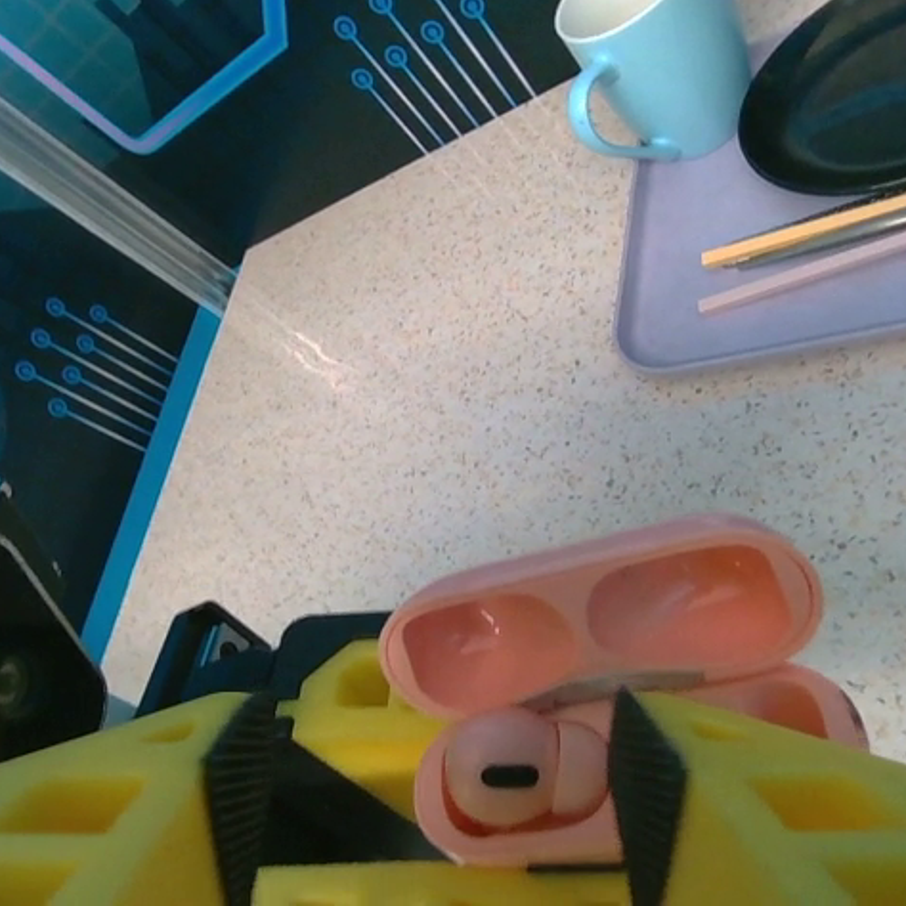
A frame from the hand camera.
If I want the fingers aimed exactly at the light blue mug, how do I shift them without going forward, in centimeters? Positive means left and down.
[-11.3, -8.3]
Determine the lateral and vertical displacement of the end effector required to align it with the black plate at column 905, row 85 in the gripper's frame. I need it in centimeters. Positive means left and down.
[-22.3, -7.4]
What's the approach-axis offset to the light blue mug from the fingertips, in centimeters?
36.1
